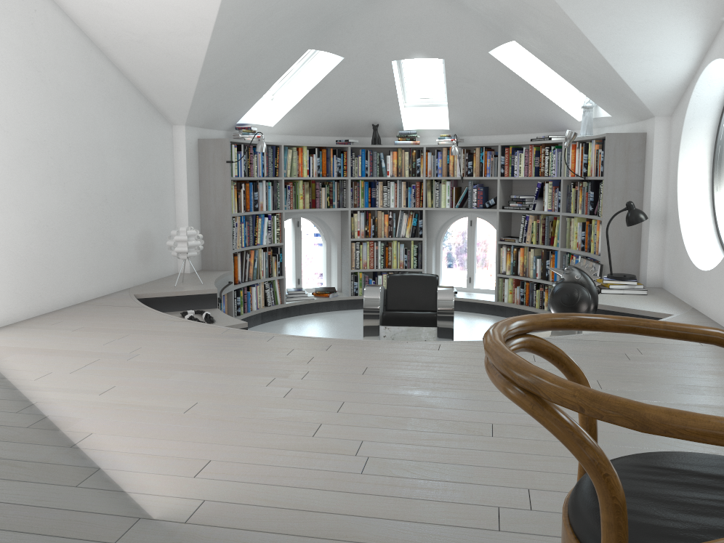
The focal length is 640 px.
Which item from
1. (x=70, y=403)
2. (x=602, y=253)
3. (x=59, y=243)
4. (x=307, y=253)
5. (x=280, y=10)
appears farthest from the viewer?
(x=307, y=253)

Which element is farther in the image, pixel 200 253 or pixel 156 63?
pixel 200 253

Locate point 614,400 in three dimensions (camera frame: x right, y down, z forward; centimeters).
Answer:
(28, 14, 72)

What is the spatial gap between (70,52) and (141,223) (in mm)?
1614

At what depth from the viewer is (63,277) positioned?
188 inches

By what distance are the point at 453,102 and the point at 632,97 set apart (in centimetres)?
251

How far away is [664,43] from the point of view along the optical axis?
452 cm

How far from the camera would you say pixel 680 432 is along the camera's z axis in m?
0.69

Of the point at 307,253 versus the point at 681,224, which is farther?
the point at 307,253

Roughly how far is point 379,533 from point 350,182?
252 inches

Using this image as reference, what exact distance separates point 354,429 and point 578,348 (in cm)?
173

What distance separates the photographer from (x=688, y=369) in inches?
128

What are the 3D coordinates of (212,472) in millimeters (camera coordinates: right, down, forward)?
(-491, 659, 2132)

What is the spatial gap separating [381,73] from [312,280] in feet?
68.7

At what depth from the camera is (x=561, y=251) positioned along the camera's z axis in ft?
22.7

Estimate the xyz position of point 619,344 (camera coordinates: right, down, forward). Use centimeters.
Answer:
(149, 42, 375)

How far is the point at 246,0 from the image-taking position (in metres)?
4.63

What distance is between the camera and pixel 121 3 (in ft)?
14.9

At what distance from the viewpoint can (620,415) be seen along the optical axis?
0.71 metres

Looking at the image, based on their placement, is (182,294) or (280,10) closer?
(280,10)

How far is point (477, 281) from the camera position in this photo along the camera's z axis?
3123 centimetres

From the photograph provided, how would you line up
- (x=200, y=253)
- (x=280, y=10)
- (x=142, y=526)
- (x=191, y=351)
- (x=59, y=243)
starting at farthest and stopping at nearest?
(x=200, y=253), (x=280, y=10), (x=59, y=243), (x=191, y=351), (x=142, y=526)

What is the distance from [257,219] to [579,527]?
255 inches
